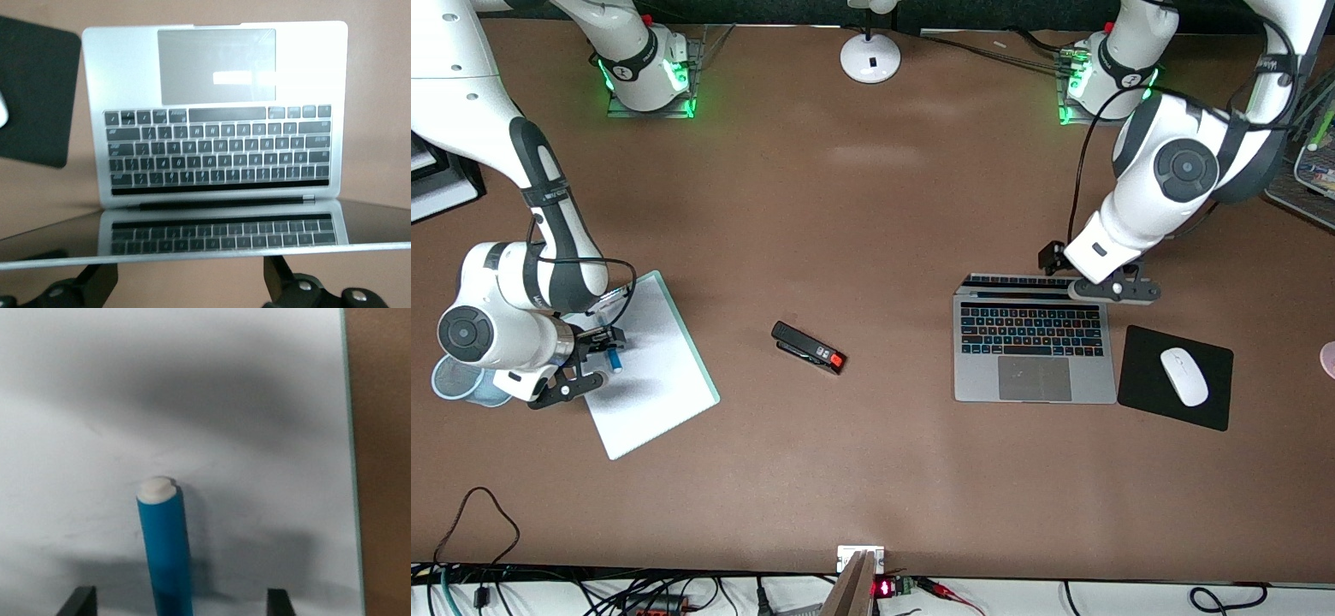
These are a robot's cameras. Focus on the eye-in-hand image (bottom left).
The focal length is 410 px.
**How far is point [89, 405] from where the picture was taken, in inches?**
6.2 inches

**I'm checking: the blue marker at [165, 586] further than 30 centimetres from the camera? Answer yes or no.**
no

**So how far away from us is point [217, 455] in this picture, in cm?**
16.1 centimetres

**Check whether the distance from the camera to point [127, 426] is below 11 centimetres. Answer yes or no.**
no

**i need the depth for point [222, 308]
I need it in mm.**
144 millimetres

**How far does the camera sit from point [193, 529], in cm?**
17.1 centimetres

